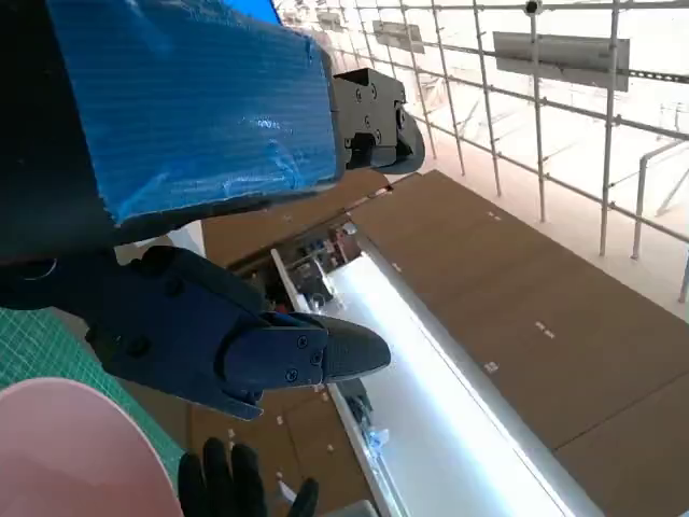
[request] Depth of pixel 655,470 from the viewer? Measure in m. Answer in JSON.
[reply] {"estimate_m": 1.33}
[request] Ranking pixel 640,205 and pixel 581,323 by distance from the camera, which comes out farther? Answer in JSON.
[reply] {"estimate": "pixel 640,205"}
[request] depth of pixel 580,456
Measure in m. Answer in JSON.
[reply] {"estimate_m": 1.44}
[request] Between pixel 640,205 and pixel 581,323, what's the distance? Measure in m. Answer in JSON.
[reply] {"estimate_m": 1.37}
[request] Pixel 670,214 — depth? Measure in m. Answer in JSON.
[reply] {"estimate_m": 2.59}
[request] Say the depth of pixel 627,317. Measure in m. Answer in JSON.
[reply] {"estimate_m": 1.79}
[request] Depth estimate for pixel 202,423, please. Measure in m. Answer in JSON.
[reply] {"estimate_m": 2.05}
